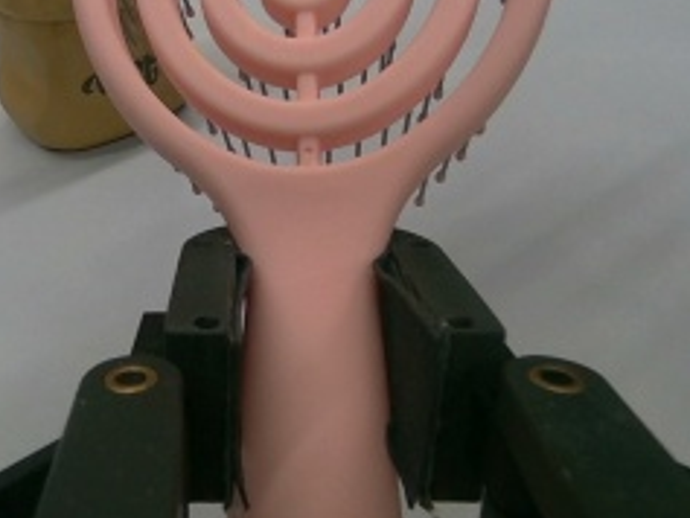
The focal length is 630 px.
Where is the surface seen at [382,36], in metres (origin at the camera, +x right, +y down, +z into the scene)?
(0.005, -0.031, 0.089)

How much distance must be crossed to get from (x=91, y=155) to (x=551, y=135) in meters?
0.20

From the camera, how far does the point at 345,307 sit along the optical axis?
0.08 metres

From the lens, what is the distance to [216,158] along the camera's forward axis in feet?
0.28

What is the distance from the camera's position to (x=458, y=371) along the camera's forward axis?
6.9 centimetres

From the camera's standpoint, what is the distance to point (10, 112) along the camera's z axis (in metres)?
0.24

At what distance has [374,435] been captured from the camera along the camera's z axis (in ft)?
0.26

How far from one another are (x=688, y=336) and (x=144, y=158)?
0.21 meters

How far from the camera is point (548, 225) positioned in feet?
0.84

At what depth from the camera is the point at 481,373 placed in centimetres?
6.9

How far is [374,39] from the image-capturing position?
0.09 metres

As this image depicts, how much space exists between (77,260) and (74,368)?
46 millimetres

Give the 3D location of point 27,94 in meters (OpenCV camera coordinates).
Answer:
(-0.127, -0.066, 0.236)

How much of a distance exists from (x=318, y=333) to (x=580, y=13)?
357mm

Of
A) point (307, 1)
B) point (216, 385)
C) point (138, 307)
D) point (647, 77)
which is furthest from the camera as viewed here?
point (647, 77)

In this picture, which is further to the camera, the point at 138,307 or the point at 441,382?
the point at 138,307

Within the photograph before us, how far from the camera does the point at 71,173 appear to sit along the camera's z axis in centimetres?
24.8

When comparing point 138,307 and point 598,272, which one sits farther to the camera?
point 598,272

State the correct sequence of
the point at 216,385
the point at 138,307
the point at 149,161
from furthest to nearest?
1. the point at 149,161
2. the point at 138,307
3. the point at 216,385

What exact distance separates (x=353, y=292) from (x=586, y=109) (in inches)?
10.39

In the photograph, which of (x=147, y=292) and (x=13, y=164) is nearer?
(x=147, y=292)

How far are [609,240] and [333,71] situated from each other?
0.639 feet

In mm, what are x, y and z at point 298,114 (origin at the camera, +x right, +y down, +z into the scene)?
(-7, -20, 85)
